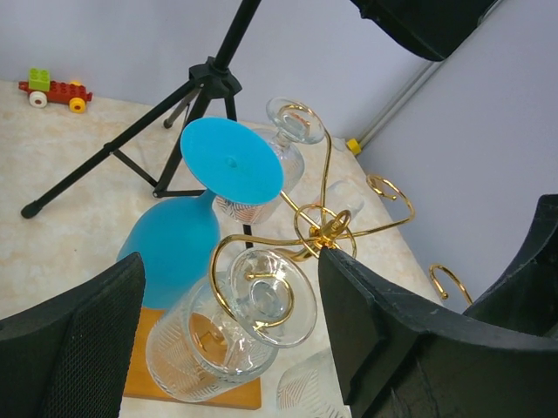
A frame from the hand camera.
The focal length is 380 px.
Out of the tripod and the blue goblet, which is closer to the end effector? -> blue goblet
